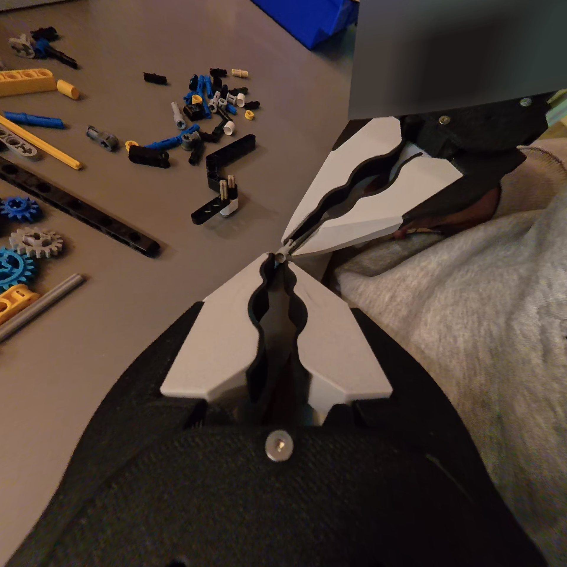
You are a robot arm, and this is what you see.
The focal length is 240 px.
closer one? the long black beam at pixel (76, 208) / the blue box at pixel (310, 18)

The long black beam

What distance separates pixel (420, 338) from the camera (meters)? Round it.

0.14 meters

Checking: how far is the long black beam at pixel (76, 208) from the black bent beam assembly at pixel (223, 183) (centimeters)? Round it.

8 centimeters

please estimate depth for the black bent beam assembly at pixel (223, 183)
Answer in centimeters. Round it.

15 centimeters

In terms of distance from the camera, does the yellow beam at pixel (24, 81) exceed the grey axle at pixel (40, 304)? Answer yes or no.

Yes

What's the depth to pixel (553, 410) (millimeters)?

87 millimeters

